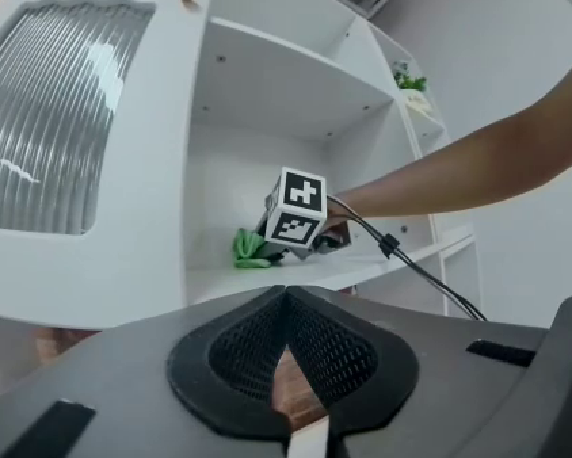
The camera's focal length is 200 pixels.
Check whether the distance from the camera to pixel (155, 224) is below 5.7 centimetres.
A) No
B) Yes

A

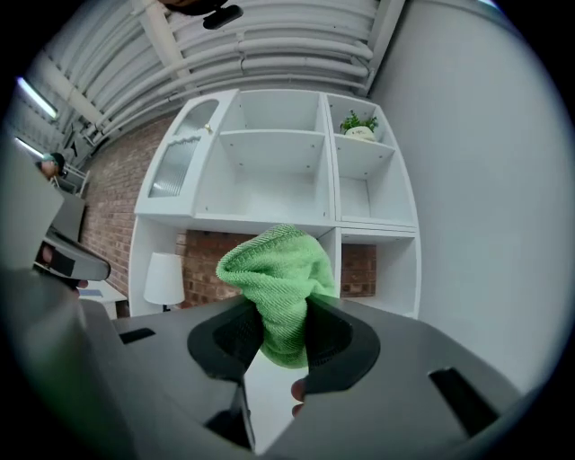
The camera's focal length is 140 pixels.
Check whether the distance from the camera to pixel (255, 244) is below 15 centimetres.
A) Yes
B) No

A

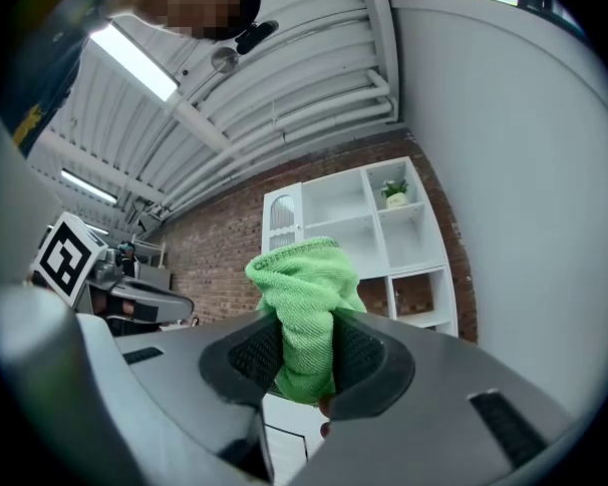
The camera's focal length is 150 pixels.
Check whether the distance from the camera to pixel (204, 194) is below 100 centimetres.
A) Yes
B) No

B

